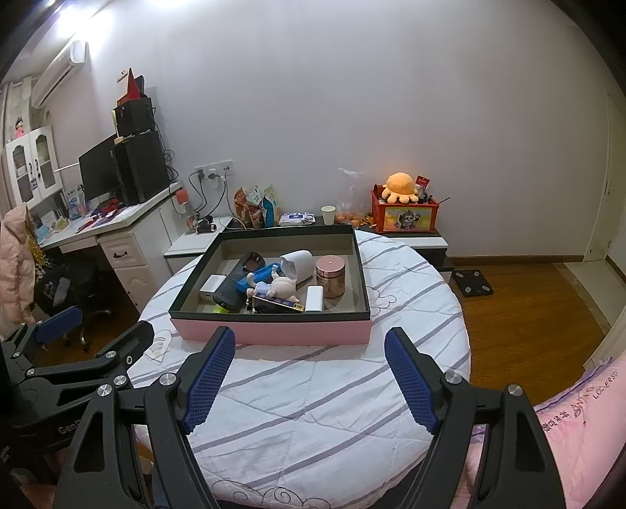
Thinking about the actual objects, which is larger, the orange plush or the rose-gold jar?

orange plush

The rose-gold jar remains still. In the picture, must the orange plush travel down or up to get to it?

down

Can you tell whether the orange plush is farther from the camera or closer to it than the rose-gold jar?

farther

